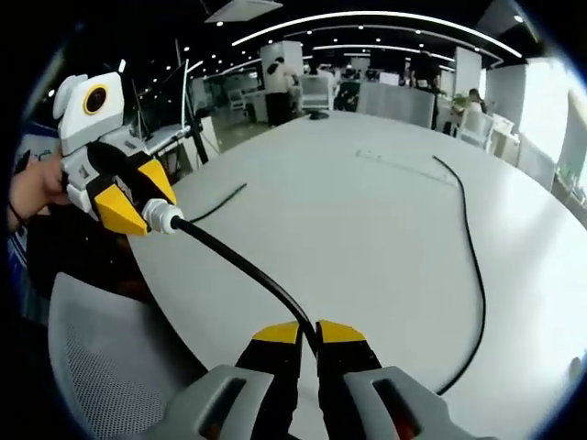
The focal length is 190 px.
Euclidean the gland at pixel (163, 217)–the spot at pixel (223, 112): 536.9 centimeters
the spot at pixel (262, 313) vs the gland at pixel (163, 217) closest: The gland at pixel (163, 217)
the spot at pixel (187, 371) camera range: 17.4 centimeters
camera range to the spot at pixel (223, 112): 409.4 centimeters
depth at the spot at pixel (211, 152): 176.9 centimeters
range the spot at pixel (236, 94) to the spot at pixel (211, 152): 294.8 centimeters
